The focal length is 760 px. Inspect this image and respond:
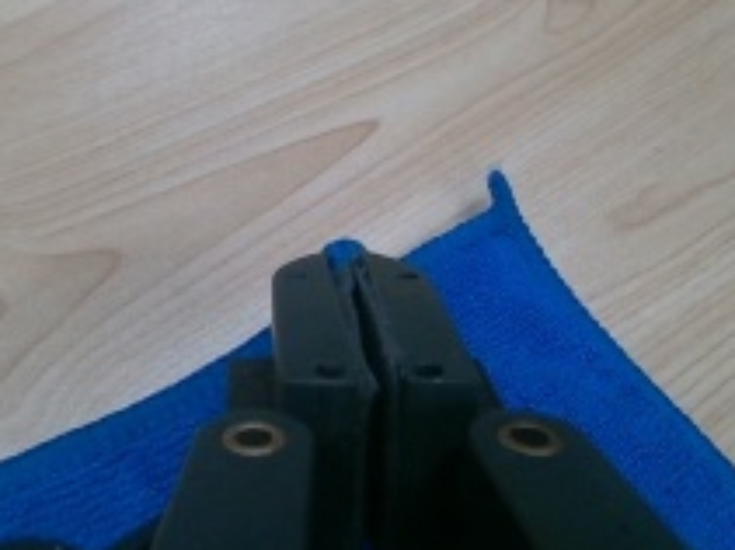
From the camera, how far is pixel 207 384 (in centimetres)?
14.0

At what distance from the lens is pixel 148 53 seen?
0.181 m

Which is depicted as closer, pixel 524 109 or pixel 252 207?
pixel 252 207

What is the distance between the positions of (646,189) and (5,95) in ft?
0.522

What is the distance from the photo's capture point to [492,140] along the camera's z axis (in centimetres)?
19.6

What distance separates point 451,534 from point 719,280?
139 mm

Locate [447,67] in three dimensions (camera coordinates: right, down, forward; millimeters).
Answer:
(20, -55, 204)

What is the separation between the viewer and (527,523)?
0.207 feet

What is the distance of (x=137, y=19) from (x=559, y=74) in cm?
11.3

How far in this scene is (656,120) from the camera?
21.4 cm

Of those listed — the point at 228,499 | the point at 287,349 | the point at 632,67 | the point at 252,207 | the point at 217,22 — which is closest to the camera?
the point at 228,499

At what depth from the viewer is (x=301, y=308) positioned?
0.098 metres

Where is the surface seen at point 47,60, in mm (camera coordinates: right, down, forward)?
(-77, -52, 173)

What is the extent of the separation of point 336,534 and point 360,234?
10.1 centimetres

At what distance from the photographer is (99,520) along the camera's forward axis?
0.114 meters

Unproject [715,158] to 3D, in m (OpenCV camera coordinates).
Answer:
(0.091, -0.031, 0.213)

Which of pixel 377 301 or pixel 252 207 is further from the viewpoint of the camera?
pixel 252 207

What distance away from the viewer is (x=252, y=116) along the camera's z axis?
0.181 meters

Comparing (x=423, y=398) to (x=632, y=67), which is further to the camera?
(x=632, y=67)

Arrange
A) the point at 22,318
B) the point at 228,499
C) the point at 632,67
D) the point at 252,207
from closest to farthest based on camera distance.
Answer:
the point at 228,499 < the point at 22,318 < the point at 252,207 < the point at 632,67

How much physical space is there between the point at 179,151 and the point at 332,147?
0.037 m

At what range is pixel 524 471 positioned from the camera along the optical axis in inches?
2.77

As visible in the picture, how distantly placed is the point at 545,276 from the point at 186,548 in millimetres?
135
